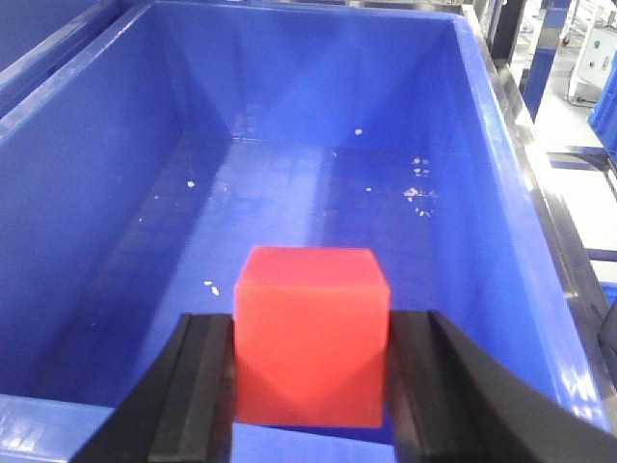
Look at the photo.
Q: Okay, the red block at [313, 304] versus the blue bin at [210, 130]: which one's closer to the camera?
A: The red block sits closer.
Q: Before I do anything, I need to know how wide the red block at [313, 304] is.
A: About 3.3 centimeters across.
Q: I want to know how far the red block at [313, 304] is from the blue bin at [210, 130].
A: Around 53.3 centimeters, point to point.
